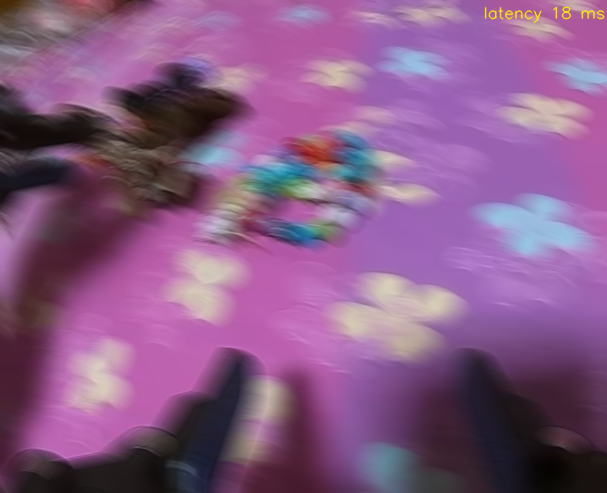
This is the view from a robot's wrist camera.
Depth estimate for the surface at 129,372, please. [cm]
17.6

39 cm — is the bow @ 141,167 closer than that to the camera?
yes

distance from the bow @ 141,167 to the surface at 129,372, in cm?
11.7

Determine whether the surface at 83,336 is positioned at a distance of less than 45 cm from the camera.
yes

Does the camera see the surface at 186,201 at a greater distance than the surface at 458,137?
yes

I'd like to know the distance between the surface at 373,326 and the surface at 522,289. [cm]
6.0

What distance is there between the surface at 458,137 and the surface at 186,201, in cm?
15.6

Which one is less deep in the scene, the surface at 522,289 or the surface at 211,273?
surface at 522,289

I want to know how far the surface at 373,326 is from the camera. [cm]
15.2

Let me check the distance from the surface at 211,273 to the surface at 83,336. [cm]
8.6

